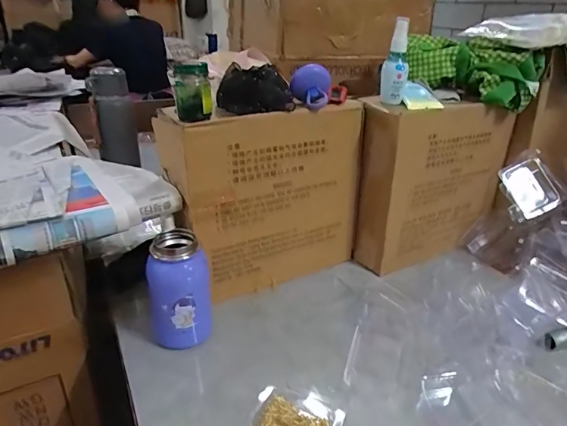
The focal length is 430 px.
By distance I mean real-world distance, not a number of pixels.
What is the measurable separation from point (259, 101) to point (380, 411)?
0.401 m

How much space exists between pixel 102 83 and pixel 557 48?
0.846 metres

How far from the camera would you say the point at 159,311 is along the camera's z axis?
0.540 metres

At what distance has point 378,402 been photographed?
48.2 cm

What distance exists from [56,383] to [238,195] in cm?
39.8

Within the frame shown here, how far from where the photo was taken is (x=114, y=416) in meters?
0.857

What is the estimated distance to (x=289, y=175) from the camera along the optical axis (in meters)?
0.642

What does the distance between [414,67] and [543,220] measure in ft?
1.121

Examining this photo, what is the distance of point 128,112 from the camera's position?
968mm

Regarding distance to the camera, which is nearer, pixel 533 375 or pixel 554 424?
pixel 554 424

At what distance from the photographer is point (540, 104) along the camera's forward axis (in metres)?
0.709

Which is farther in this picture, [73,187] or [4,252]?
[73,187]

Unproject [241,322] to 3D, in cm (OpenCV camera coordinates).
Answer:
(-5.9, 15.3, 61.0)

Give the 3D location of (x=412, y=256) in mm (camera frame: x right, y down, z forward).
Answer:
(229, 77, 756)

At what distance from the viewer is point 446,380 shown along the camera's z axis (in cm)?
50.7

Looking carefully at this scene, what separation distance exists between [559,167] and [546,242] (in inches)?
8.22

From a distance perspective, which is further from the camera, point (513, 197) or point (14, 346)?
point (513, 197)

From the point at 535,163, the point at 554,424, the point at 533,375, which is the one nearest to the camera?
the point at 554,424

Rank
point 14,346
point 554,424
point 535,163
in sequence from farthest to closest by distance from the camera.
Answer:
point 535,163, point 14,346, point 554,424

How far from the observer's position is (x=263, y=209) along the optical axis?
637 mm

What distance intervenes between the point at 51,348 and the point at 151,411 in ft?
0.815

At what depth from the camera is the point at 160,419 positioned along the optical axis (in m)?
0.479

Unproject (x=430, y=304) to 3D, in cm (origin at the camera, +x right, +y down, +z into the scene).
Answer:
(21.5, 13.3, 62.1)
